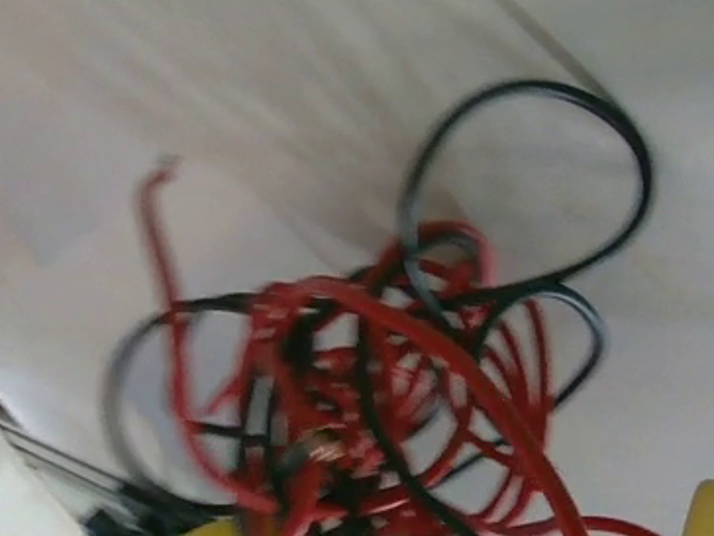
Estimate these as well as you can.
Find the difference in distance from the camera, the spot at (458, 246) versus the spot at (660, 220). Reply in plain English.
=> 0.037 m more distance.
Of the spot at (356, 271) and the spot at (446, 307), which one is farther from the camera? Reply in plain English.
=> That's the spot at (356, 271).
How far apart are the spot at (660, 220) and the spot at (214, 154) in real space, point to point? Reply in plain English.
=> approx 0.136 m
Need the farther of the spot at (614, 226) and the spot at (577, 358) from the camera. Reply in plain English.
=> The more distant is the spot at (577, 358).
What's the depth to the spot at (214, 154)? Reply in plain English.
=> I'd estimate 0.244 m.
